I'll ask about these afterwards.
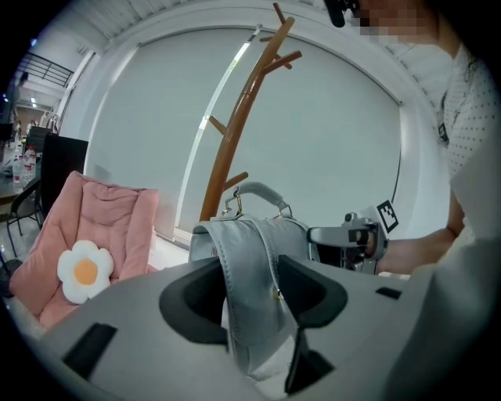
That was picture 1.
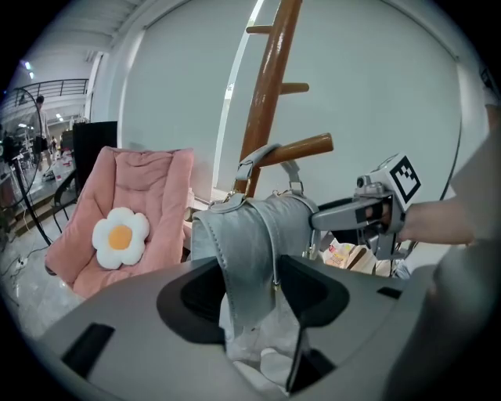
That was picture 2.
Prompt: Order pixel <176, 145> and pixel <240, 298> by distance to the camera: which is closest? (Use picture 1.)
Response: Of pixel <176, 145> and pixel <240, 298>, the camera is closer to pixel <240, 298>.

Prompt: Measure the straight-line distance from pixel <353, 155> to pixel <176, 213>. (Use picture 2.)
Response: Pixel <176, 213> lies at a distance from pixel <353, 155> of about 88.3 cm.

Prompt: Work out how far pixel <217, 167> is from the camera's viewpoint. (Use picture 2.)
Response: Seen from the camera, pixel <217, 167> lies at a depth of 70.9 cm.

